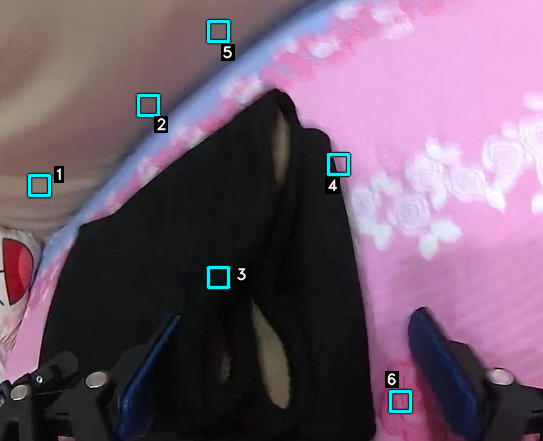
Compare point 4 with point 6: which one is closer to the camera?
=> point 6
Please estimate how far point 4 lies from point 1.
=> around 66.6 cm
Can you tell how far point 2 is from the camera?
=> around 45.0 cm
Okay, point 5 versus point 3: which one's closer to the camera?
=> point 3
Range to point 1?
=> around 53.9 cm
